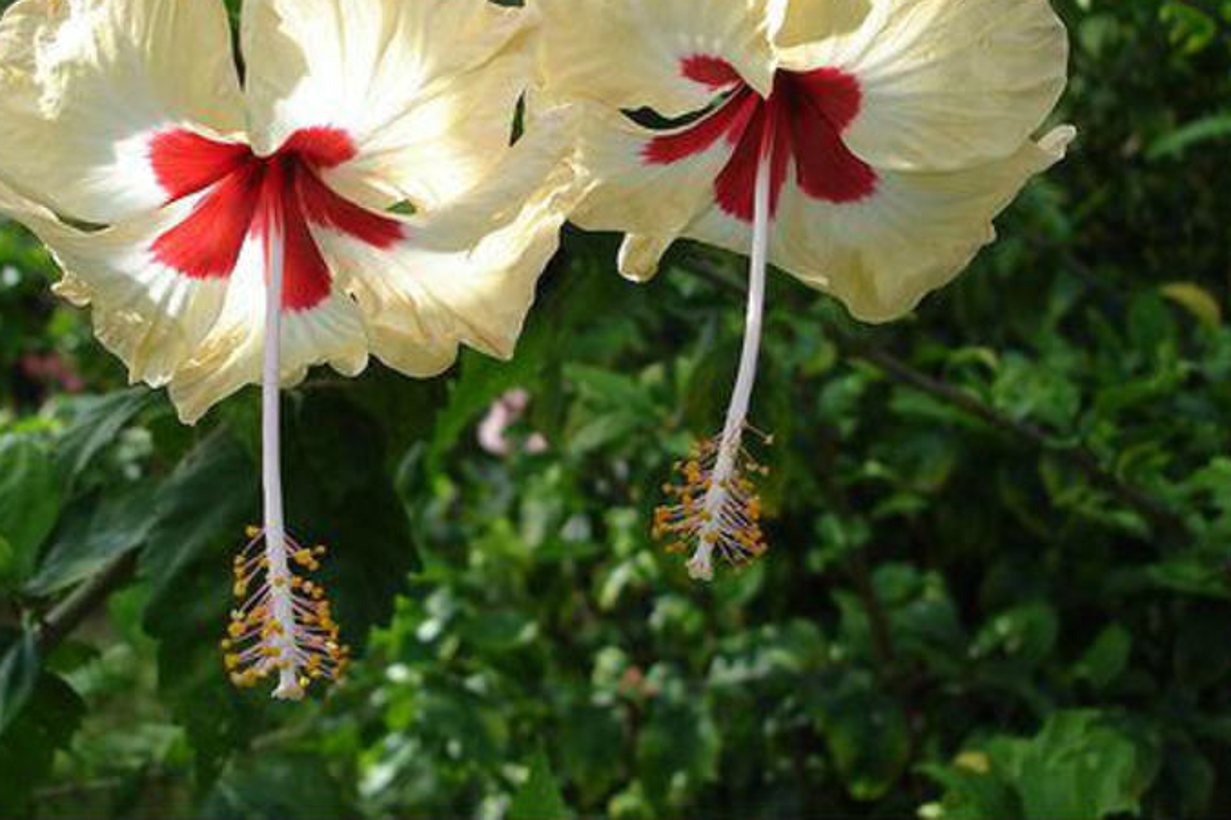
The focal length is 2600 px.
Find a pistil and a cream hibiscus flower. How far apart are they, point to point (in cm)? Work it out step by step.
Pistil: at (270, 553), depth: about 48.1 cm
Cream hibiscus flower: at (270, 179), depth: about 49.9 cm
Offset in the image plane: about 7.0 cm
Depth offset = 49.9 - 48.1 = 1.8 cm
Distance = sqrt(offset in the image plane^2 + depth offset^2) = sqrt(7.0^2 + 1.8^2) = 7.2 cm
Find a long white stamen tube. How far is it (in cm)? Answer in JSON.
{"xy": [274, 469], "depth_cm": 48.0}
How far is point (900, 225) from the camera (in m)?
0.510
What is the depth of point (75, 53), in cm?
46.3
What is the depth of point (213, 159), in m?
0.493
